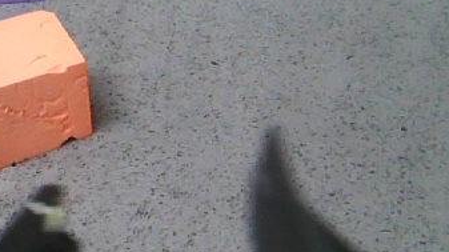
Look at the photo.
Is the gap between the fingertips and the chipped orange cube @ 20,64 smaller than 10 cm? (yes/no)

no

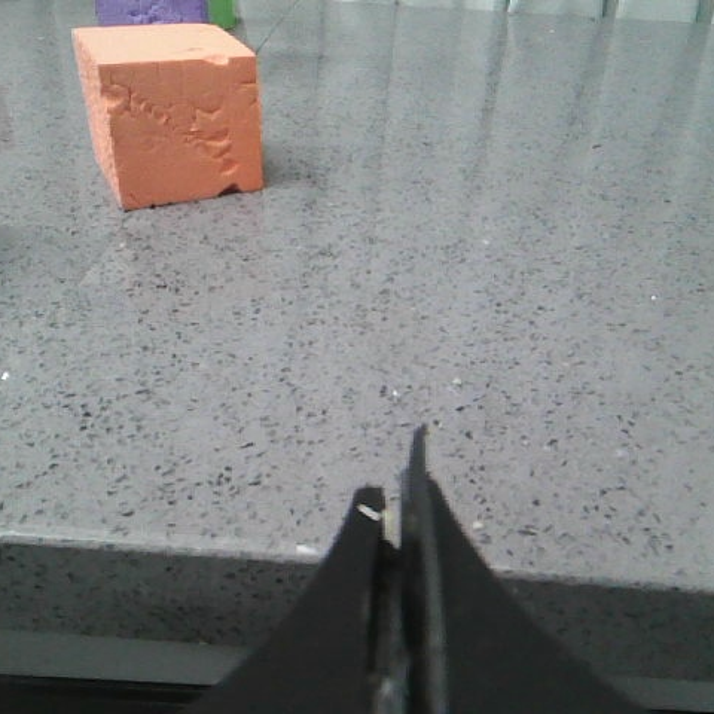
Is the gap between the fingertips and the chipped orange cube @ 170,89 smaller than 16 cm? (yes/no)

no

